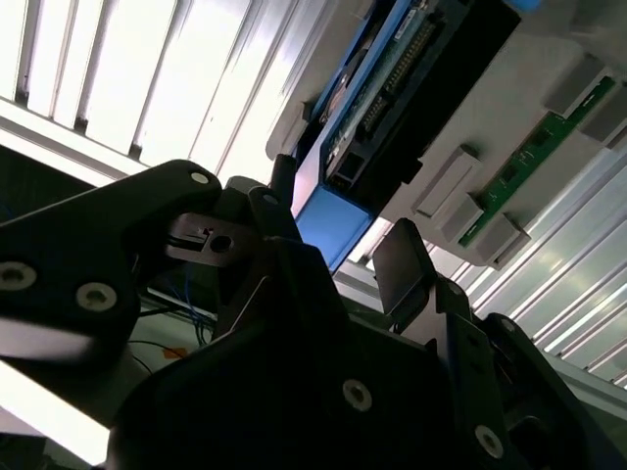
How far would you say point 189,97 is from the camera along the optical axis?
26.3cm

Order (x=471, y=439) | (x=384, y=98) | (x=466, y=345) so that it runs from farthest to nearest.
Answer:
(x=384, y=98)
(x=466, y=345)
(x=471, y=439)

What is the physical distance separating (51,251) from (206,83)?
218mm

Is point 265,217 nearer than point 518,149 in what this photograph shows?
Yes

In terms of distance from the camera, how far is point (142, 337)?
137.1 cm

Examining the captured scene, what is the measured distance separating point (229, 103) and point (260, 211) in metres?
0.183

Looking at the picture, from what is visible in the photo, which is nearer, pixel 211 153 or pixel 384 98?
pixel 384 98

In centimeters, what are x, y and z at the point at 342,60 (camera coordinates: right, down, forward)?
(1.8, -10.5, 23.5)

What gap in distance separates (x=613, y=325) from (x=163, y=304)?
1.183 metres

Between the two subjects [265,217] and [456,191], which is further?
[456,191]

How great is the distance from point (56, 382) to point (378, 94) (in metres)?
0.104

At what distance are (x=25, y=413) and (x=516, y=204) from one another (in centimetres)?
31.1

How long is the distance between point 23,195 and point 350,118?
56.36 inches

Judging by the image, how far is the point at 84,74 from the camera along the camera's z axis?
0.256 metres

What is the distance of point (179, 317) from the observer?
131.3cm

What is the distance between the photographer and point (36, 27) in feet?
0.793

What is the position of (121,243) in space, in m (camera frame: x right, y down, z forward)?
(-0.038, 0.002, 0.076)

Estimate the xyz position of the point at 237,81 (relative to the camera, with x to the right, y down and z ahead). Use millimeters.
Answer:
(-50, -101, 257)

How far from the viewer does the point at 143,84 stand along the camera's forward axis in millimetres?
259

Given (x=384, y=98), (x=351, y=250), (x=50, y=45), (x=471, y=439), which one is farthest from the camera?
(x=50, y=45)

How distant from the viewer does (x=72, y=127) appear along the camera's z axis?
0.275m

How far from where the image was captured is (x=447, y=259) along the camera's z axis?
32.9 cm

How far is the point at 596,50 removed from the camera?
0.120 meters
